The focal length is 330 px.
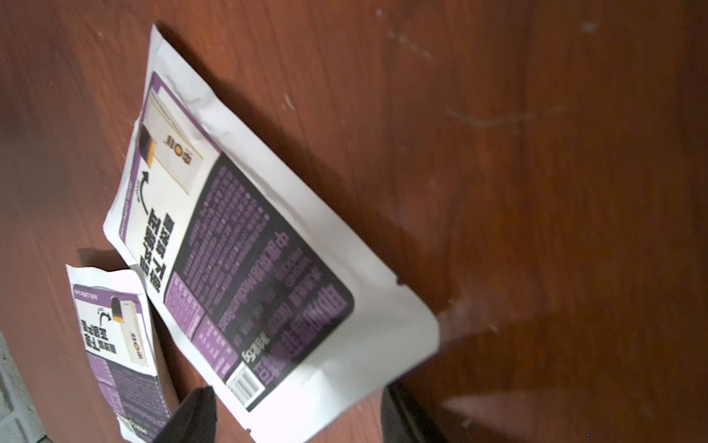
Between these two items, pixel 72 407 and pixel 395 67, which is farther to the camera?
pixel 72 407

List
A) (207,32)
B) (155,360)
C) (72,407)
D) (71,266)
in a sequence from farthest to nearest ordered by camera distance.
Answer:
(72,407), (71,266), (155,360), (207,32)

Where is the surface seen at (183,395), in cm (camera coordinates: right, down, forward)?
(-8.7, 8.3, 15.5)

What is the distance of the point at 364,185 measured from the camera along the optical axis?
0.266 ft

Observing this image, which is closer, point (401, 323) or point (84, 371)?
point (401, 323)

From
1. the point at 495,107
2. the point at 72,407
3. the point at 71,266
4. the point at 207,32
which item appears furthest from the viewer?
the point at 72,407

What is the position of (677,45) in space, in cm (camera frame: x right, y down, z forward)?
(4.6, -2.4, 5.6)

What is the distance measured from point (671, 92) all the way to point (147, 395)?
212mm

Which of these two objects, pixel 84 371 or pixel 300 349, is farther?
pixel 84 371

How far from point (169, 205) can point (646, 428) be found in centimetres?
13.3

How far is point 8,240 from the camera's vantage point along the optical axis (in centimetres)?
22.8

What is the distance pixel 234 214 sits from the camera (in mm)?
95

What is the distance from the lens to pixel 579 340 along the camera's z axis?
7.2 cm

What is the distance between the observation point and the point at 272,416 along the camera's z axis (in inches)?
4.38

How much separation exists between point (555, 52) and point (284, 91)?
0.184 ft

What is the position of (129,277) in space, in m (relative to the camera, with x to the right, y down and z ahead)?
(-0.106, 0.025, 0.140)

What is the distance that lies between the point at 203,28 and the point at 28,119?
0.149m

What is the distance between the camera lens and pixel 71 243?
168mm

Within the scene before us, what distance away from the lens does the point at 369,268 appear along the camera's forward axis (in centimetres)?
8.4

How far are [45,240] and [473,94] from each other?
259 millimetres

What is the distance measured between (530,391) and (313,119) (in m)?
0.076

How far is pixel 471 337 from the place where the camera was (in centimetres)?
8.1

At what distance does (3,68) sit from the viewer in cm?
15.0
